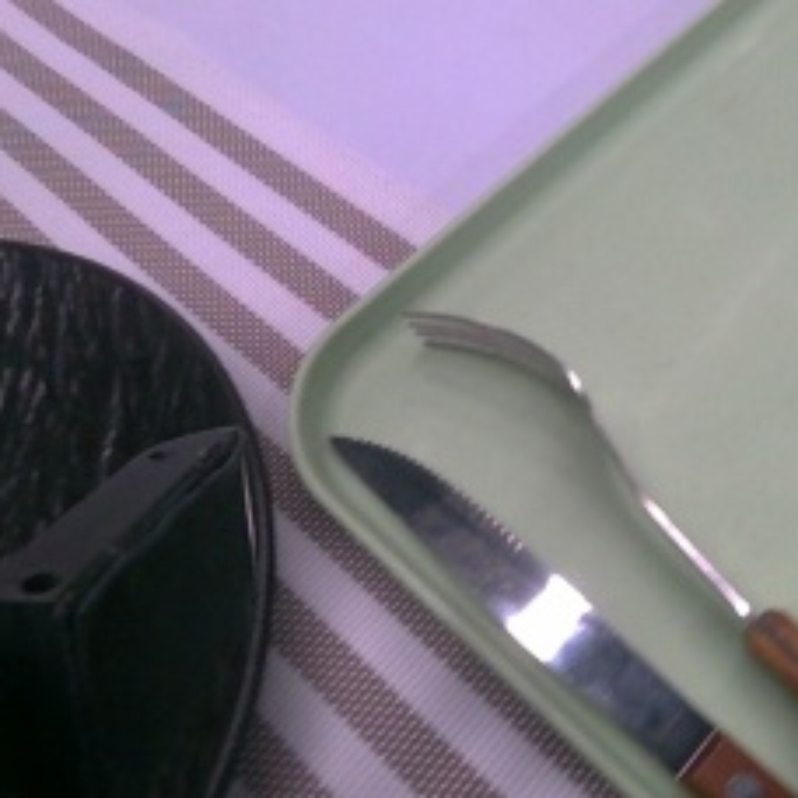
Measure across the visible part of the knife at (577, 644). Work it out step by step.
Real size: about 1.4 cm
Edge pixels: (554, 670), (599, 622)
Size in pixels = sqrt((599 - 554)^2 + (670 - 622)^2) = 66 px
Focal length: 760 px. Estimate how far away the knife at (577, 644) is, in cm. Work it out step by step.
Depth = focal length * real size / size in pixels = 760 * 1.4 / 66 = 16.1 cm
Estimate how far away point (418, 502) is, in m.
0.177
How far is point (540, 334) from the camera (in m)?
0.199
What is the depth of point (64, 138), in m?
0.251
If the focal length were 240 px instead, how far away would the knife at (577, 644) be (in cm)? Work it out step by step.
Depth = focal length * real size / size in pixels = 240 * 1.4 / 66 = 5.1 cm
